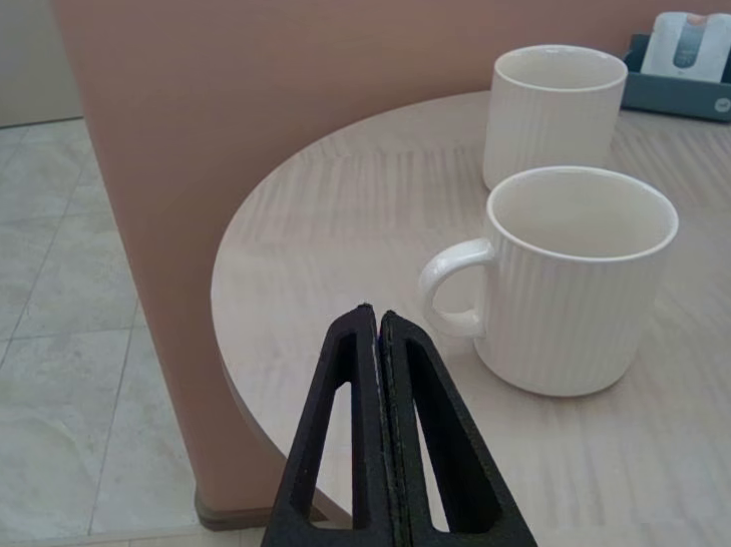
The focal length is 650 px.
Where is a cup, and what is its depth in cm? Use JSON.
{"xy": [561, 328], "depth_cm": 31.2}
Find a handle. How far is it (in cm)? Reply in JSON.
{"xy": [471, 252], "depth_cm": 31.9}
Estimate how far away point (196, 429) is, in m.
0.958
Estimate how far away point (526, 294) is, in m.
0.308
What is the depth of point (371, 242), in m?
0.465
